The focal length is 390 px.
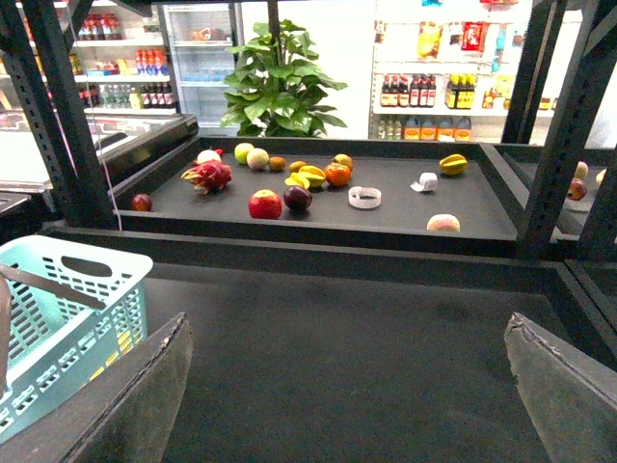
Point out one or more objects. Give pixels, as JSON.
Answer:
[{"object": "basket", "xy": [72, 290]}]

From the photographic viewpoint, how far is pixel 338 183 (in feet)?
4.191

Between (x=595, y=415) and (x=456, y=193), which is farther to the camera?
(x=456, y=193)

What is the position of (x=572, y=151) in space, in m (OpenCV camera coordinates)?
(0.467, -0.149, 0.674)

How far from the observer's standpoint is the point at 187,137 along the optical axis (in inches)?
62.01

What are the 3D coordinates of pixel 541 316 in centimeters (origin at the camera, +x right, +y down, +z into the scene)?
(43.9, 15.3, 71.9)

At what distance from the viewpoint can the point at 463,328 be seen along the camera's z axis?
2.304 feet

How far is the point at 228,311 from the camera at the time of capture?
2.492 feet

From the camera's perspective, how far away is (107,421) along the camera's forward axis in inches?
2.55

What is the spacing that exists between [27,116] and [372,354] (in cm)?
86.2

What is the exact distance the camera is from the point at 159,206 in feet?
3.859

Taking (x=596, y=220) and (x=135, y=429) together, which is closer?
(x=135, y=429)

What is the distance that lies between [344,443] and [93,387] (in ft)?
1.752

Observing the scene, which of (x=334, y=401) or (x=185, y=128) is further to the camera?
(x=185, y=128)

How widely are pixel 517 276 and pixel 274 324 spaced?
49.7 cm

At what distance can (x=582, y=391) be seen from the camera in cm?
7.3

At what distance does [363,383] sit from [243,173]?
3.187ft

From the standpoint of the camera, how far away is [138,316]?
0.573m
